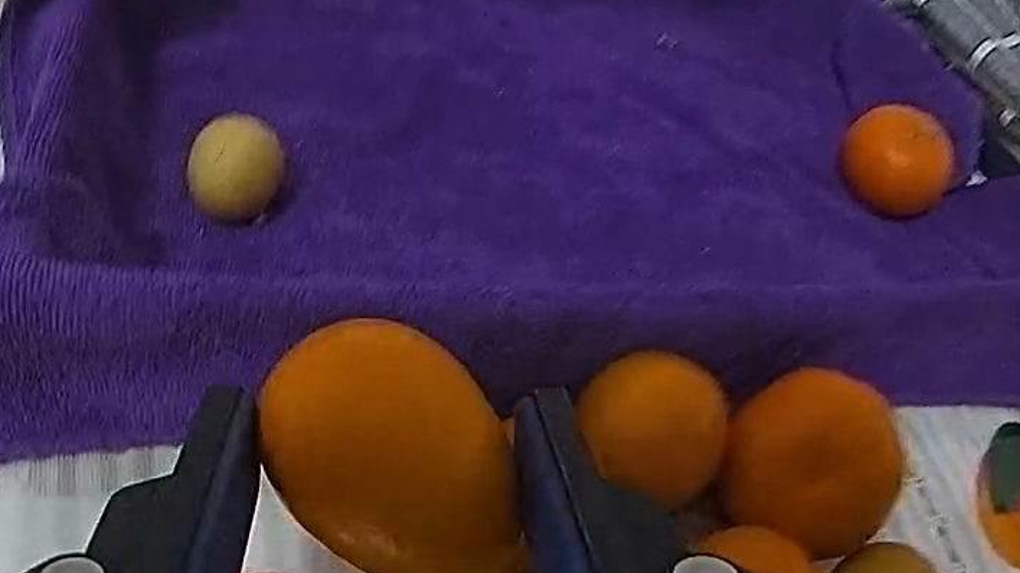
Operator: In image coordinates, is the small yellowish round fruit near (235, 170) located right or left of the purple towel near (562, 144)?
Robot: Left
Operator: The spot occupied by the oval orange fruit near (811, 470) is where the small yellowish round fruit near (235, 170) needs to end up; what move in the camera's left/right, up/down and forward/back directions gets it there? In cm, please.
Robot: 12.1 cm right, 6.1 cm down, 5.2 cm back
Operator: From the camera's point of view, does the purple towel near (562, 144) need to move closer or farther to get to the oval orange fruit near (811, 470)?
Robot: Closer
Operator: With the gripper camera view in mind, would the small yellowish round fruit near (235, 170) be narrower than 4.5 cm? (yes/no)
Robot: Yes
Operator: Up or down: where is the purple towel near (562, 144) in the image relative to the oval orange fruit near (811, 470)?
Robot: Up
